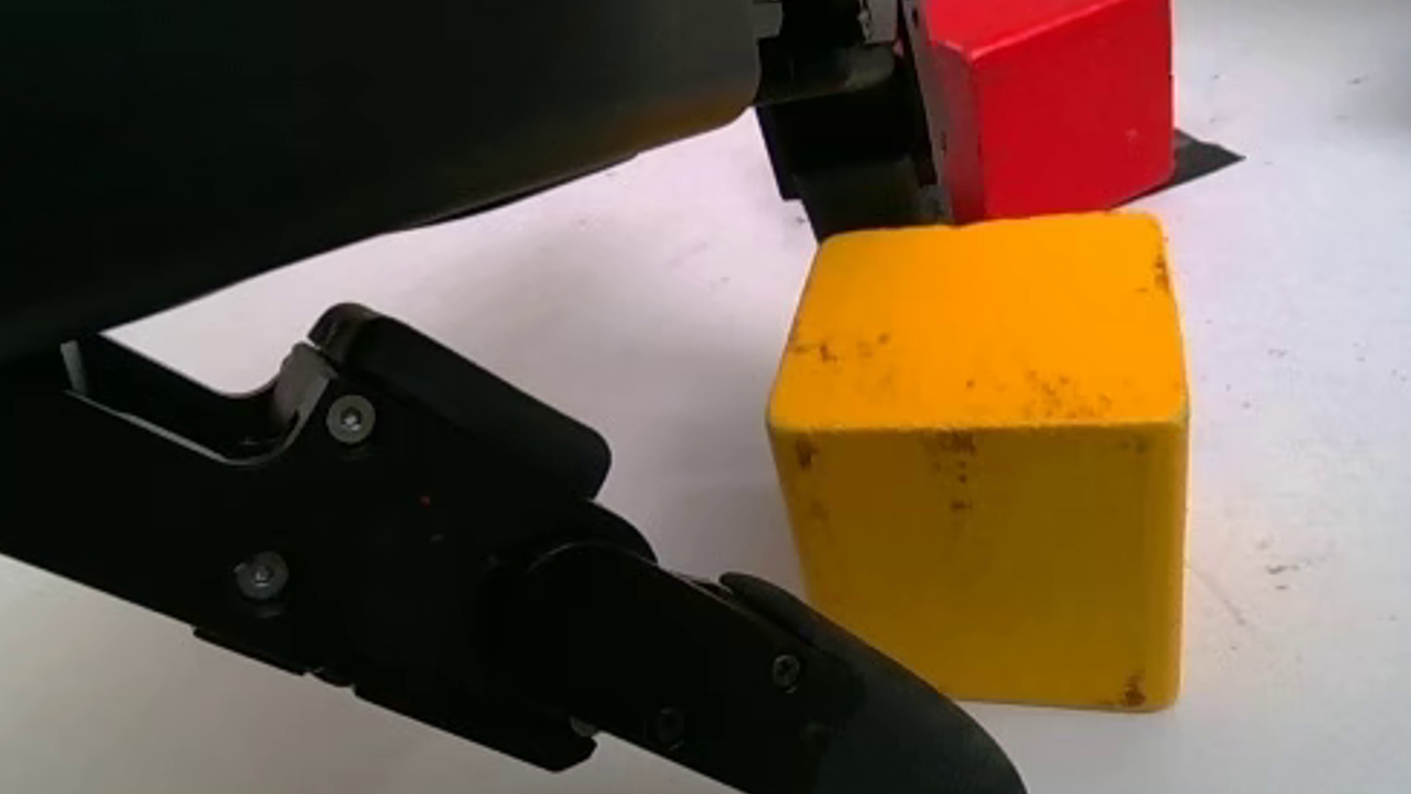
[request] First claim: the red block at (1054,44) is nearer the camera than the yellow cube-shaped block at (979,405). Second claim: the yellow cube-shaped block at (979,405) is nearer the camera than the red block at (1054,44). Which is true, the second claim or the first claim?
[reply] the second claim
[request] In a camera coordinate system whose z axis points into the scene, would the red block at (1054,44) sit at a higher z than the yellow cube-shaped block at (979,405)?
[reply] yes
